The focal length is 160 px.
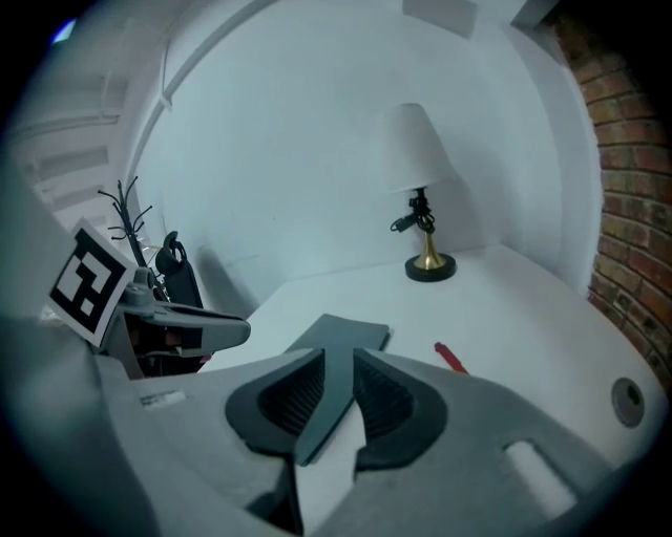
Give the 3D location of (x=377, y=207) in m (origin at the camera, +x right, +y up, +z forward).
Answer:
(0.123, 0.182, 0.454)

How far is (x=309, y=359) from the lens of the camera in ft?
0.306

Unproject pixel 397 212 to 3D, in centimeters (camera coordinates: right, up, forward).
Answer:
(18.1, 16.5, 44.3)

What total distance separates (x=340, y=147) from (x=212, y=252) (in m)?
0.811

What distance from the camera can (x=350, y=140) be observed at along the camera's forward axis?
393 mm

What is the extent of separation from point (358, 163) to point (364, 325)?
0.436 m

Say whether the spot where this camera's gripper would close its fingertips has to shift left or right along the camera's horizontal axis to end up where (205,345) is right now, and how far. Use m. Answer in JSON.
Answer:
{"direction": "left", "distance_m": 0.109}

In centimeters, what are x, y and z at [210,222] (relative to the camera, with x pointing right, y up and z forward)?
(-63.5, 22.6, 66.3)

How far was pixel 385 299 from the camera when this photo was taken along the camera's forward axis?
0.341m

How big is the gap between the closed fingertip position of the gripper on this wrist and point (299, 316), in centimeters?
29.7

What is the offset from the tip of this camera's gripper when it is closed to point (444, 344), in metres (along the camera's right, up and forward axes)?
(0.163, -0.059, 0.084)

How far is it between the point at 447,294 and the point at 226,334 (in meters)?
0.369

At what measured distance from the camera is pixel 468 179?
0.344 m

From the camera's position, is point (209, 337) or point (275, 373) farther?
point (209, 337)

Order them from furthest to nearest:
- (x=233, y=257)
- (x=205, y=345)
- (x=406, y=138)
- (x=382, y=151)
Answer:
(x=233, y=257), (x=382, y=151), (x=406, y=138), (x=205, y=345)

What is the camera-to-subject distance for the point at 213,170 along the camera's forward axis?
1.781ft

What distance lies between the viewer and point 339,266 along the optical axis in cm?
56.8

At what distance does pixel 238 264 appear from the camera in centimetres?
70.8

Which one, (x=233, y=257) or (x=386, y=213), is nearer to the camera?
(x=386, y=213)

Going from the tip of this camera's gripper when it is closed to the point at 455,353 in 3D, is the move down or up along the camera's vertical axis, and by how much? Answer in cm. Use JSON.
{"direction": "down", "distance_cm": 6.5}

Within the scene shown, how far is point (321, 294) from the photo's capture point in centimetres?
45.7

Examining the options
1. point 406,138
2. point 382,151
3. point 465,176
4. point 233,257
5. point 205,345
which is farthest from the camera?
point 233,257

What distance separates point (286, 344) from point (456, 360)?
0.957ft

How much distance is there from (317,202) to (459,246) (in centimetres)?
47.7

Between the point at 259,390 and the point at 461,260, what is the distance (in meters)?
0.508

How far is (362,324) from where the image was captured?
0.914 feet

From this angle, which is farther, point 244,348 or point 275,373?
point 244,348
